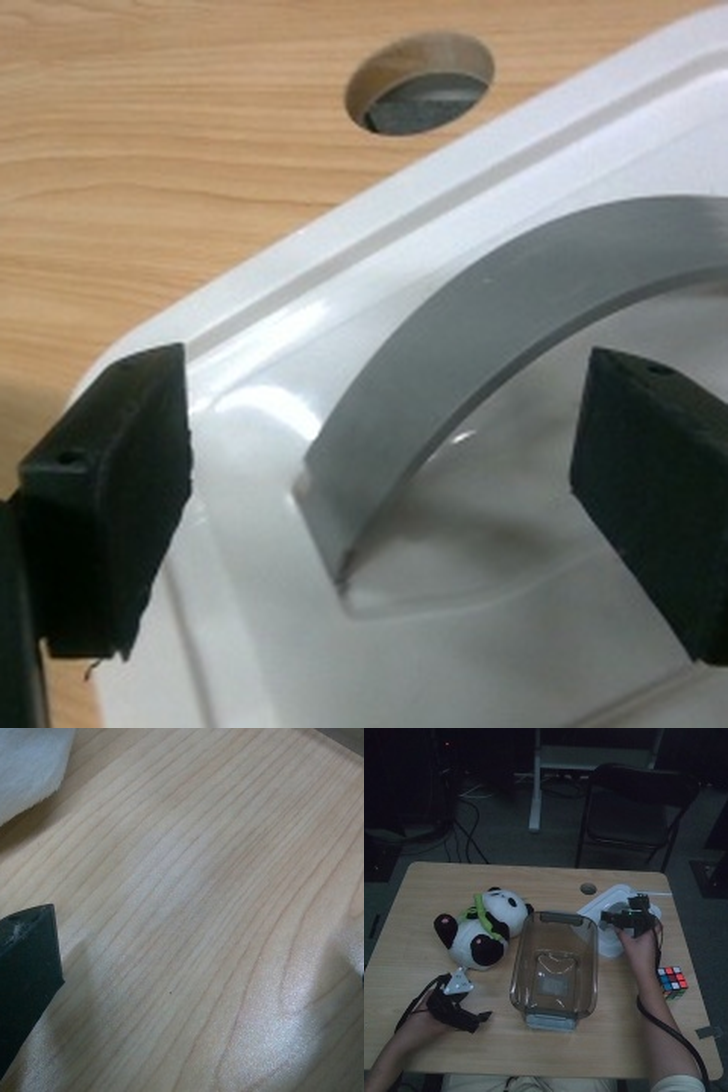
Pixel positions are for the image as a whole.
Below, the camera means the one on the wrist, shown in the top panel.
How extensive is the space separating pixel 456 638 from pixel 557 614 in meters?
0.020

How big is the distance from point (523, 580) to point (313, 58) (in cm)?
19.5

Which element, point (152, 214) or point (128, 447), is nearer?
point (128, 447)

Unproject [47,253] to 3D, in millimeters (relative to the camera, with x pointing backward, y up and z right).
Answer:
(-228, 40, -113)

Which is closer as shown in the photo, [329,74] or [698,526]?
[698,526]

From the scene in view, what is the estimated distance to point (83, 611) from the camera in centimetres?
7.0

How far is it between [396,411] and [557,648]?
57mm

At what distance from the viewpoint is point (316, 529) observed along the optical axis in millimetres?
141

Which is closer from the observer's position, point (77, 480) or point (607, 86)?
point (77, 480)

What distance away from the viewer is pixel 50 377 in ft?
0.651

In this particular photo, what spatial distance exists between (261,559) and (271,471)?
22mm

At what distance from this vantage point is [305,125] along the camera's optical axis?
0.224 metres

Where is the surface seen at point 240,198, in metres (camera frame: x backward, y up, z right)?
(-0.215, 0.055, -0.041)

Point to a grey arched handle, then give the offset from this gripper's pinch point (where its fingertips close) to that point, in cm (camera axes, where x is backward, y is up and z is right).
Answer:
(538, 310), offset (0.0, 1.5, 2.8)

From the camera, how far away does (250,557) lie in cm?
15.4

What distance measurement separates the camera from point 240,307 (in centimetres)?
18.0

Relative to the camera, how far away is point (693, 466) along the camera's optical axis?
0.079 metres

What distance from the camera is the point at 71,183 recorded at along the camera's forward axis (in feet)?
0.801
